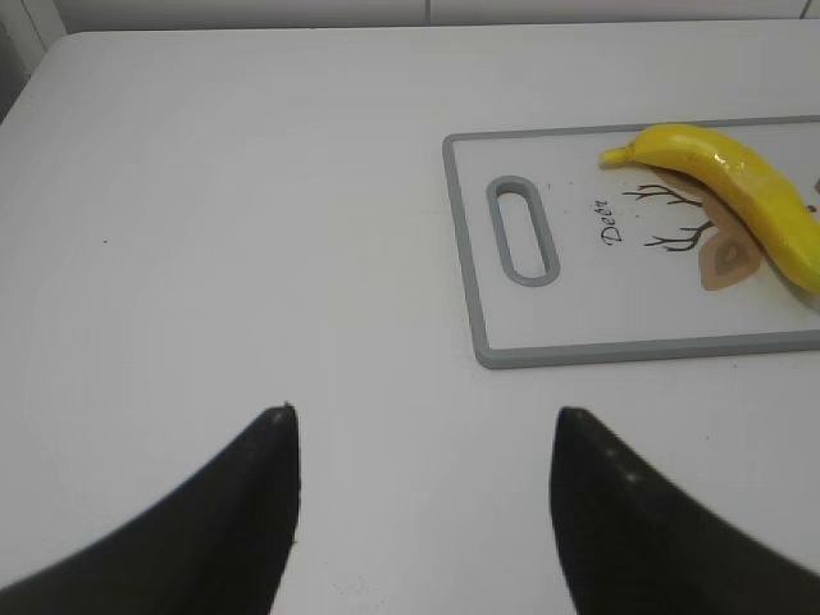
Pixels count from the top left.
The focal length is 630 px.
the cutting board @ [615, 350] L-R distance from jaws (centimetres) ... 12.2 right
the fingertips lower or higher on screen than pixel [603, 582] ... higher
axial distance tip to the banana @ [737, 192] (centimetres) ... 34.8
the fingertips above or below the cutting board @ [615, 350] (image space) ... below
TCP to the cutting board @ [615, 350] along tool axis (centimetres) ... 25.3
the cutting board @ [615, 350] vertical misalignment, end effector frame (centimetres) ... 10.0 down
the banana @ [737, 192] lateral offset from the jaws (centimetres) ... 22.7 right
